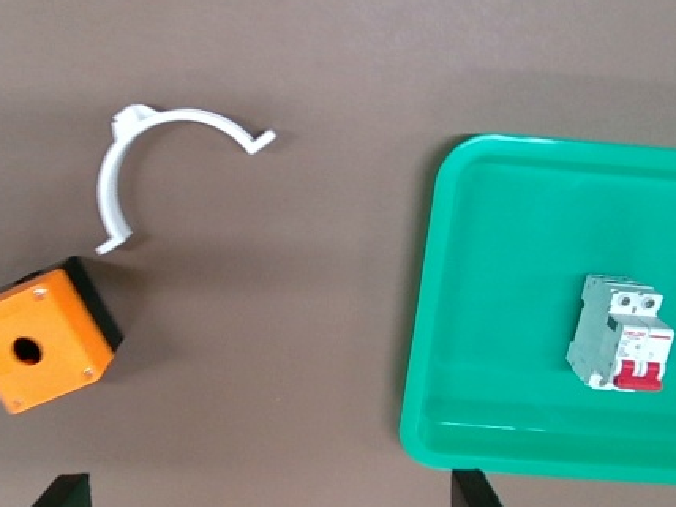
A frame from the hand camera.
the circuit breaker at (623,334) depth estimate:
16.3 inches
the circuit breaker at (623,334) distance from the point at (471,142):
6.4 inches
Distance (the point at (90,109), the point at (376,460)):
14.0 inches
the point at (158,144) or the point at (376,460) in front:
The point at (158,144)
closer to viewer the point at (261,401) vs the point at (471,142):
The point at (471,142)
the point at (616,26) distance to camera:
16.4 inches
